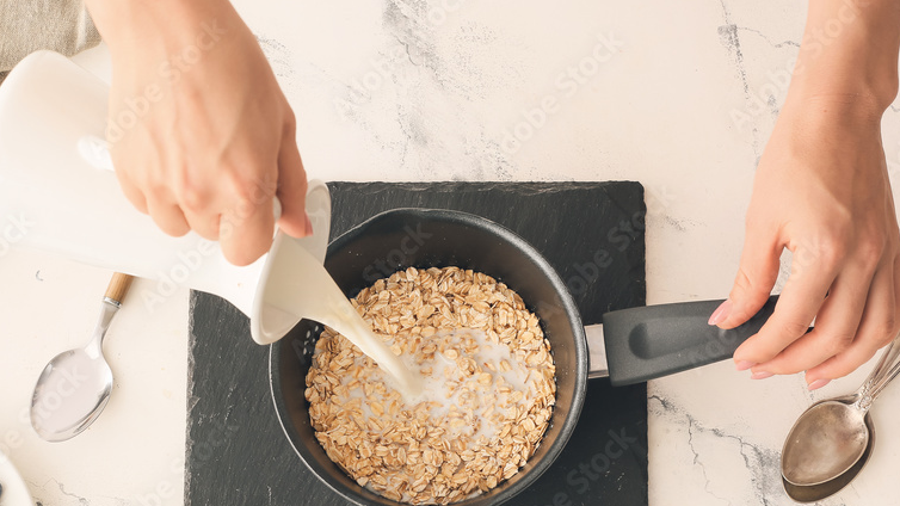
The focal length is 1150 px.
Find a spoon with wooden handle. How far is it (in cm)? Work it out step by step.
Pixel: (78, 377)
Edges: (48, 439), (128, 275)
Size in the image = √((128 − 48)² + (439 − 275)²) = 182 px
True size ≈ 11.3 cm
Depth = focal length × true size / size in the image = 1150 × 11.3 / 182 = 71.4 cm
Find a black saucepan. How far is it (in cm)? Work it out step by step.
Pixel: (541, 294)
Edges: (272, 347), (763, 322)
Size in the image = √((763 − 272)² + (347 − 322)²) = 492 px
True size ≈ 27.6 cm
Depth = focal length × true size / size in the image = 1150 × 27.6 / 492 = 64.5 cm
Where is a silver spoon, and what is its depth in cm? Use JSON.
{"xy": [849, 418], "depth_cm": 70.7}
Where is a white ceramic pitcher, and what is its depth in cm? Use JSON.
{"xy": [88, 202], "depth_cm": 51.7}
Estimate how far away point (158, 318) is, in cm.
72.2
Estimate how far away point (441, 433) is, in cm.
69.2
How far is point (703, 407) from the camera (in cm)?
71.8
